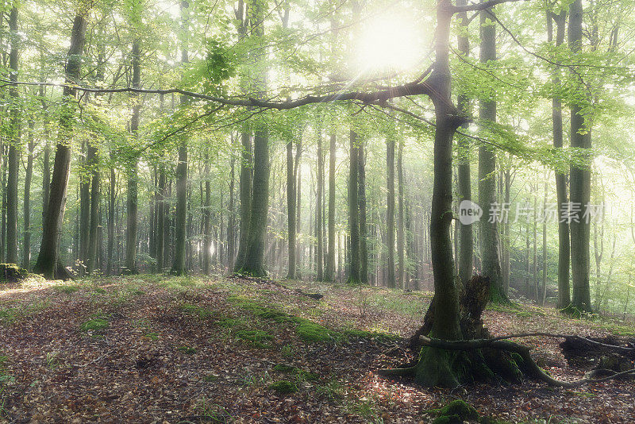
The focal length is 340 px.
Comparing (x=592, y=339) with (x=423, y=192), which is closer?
(x=592, y=339)

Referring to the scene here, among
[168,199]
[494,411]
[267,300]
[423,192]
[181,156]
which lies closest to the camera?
[494,411]

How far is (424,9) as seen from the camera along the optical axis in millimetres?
6590

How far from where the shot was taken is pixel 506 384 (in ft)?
16.8

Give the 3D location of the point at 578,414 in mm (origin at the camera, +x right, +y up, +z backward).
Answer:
(3193, -2483, -4156)

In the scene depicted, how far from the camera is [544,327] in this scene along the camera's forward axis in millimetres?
8750

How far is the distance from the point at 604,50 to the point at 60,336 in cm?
1955

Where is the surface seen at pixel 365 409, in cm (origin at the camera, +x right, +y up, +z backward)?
(60, -247, -425)

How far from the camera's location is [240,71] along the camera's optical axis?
6.45 metres

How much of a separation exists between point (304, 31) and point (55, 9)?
1495 centimetres

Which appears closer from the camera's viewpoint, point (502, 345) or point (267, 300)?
point (502, 345)

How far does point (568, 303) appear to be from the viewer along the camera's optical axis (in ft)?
40.1

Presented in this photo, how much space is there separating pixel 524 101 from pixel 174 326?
8.46 m

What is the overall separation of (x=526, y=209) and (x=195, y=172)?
2802 cm

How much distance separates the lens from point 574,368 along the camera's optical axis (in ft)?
19.6

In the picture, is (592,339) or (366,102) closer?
(366,102)

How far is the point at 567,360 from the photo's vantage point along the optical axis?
20.6ft

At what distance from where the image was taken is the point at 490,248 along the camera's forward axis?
11.4m

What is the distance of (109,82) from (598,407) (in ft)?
72.1

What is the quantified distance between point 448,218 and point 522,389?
106 inches

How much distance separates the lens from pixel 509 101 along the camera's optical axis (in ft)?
22.4

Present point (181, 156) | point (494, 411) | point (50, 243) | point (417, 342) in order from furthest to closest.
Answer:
1. point (181, 156)
2. point (50, 243)
3. point (417, 342)
4. point (494, 411)

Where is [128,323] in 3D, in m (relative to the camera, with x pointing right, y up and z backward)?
(-3.62, -2.13, -6.49)
